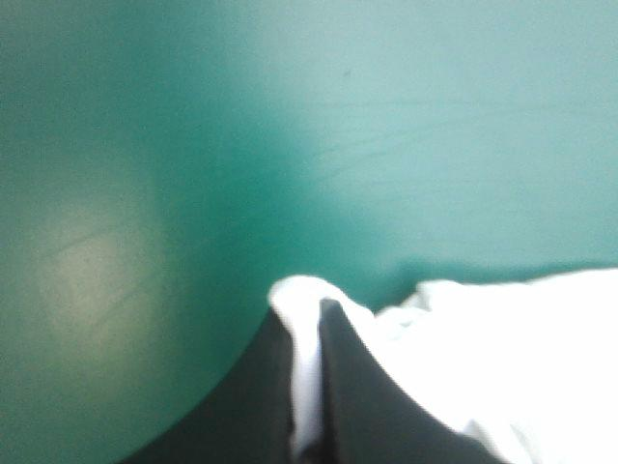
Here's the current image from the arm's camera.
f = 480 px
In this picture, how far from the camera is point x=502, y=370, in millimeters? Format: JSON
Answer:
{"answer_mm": 185}
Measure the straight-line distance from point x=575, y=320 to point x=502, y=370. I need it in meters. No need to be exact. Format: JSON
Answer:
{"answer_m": 0.04}
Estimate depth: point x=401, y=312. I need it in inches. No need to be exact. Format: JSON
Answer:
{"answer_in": 7}
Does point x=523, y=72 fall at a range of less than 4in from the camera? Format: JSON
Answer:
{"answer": false}
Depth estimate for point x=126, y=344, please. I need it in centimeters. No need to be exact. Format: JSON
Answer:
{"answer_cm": 19}
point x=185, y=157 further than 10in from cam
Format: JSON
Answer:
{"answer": false}
